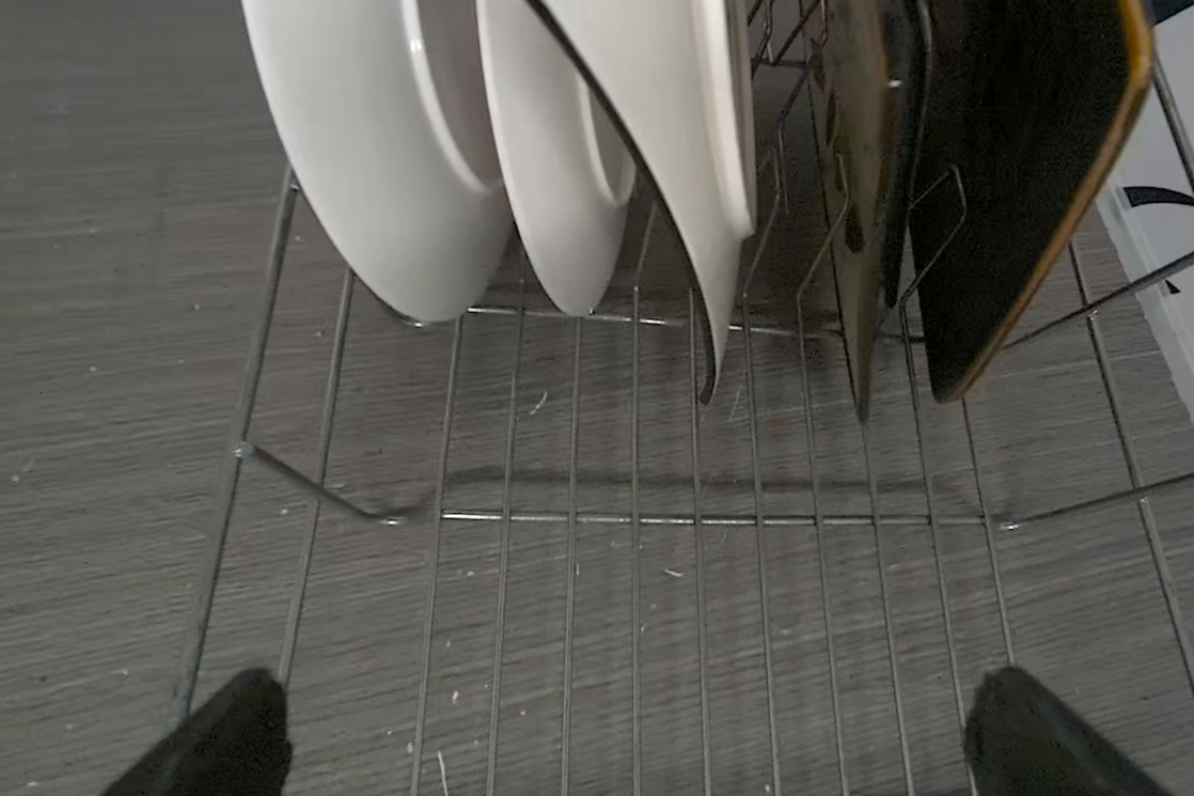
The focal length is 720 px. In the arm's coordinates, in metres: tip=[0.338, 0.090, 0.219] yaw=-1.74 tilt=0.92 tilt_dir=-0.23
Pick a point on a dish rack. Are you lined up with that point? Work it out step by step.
Dish rack: at (657, 523)
Where the gripper would land if it went straight down: (587, 680)
Gap right in the picture ≈ 0.028 m
Gap up in the picture ≈ 0.057 m
Picture right, in the arm's axes = (cos(yaw), sin(yaw)) = (cos(-1.74), sin(-1.74)) = (-0.168, -0.986)
Picture up, in the arm's axes = (-sin(yaw), cos(yaw)) = (0.986, -0.168)
Move = gap right × picture right + gap up × picture up = 0.028 × (-0.168, -0.986) + 0.057 × (0.986, -0.168) = (0.051, -0.037) m
New position = tip + move = (0.338, 0.090) + (0.051, -0.037) = (0.389, 0.053) m
Distance to move = √(0.051² + (-0.037)²) = 0.063 m
Lined up (within 0.02 m)? 0.063 ≥ 0.02, so no
